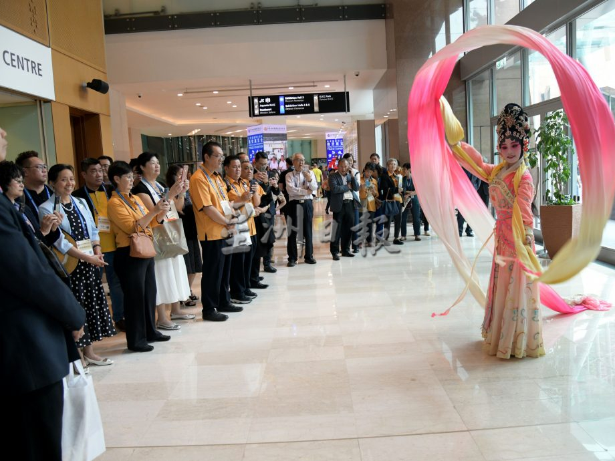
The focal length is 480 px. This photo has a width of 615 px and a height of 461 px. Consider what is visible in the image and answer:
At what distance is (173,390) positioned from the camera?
3.04m

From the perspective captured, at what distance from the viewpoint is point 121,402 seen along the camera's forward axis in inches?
114

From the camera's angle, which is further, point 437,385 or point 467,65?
point 467,65

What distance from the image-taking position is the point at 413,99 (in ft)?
11.8

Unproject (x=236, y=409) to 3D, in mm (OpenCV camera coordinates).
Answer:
(-408, 1025, 2738)

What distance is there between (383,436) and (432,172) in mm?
2004

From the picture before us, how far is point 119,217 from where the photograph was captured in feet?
11.8

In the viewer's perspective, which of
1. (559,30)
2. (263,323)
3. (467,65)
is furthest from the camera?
(467,65)

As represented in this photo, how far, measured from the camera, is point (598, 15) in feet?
20.0

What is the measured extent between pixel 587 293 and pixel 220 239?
12.1ft

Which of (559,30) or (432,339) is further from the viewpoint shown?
(559,30)

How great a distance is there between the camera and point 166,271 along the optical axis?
13.9 feet

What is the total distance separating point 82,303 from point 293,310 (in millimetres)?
2020

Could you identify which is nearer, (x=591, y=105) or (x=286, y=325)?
(x=591, y=105)

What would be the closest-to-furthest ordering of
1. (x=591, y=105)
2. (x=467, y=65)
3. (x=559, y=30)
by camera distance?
(x=591, y=105) < (x=559, y=30) < (x=467, y=65)

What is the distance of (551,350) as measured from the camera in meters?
3.36

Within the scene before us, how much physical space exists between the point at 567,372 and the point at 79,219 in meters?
3.42

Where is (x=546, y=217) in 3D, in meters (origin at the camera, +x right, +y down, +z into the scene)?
(3.24, -0.18, 6.43)

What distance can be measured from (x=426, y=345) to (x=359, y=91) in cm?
1171

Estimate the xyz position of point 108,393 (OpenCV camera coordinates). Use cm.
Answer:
(-127, 104, 305)

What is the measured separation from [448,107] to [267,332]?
2361mm

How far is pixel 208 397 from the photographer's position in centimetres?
292

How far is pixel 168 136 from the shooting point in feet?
75.5
